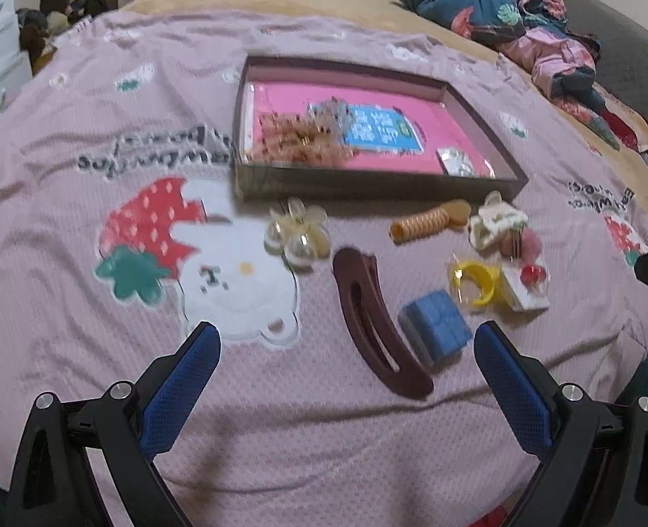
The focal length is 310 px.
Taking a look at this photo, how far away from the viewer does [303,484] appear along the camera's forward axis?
141 mm

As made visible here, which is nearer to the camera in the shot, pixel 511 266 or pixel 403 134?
pixel 511 266

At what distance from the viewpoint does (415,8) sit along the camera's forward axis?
3.289 feet

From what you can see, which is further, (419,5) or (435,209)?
(419,5)

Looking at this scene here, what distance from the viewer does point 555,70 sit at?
0.606 m

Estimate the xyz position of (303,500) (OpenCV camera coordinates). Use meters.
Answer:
(-0.014, 0.132, 0.137)

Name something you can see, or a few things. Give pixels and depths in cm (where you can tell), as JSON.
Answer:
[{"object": "brown frilly bow", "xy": [295, 140], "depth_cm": 26.3}, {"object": "orange coil tie", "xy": [422, 224]}, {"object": "yellow ring", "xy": [478, 277]}, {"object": "pearl flower clip", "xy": [298, 232], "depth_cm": 21.1}, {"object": "maroon hair clip", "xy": [376, 328], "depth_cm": 18.9}, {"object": "dark shallow box", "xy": [508, 166], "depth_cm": 31.2}]

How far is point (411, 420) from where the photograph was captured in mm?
170

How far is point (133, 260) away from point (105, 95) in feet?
0.873

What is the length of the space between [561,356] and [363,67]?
1.367 feet

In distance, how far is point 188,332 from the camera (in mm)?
174

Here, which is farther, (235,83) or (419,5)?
(419,5)

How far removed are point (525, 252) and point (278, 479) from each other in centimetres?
26.3

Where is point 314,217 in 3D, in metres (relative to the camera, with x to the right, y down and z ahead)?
(-0.007, -0.032, 0.218)

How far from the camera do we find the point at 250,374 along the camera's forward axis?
0.169m

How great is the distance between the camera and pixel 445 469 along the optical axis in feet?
0.514

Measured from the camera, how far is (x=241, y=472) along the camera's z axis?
0.138m

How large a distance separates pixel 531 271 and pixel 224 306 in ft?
0.779
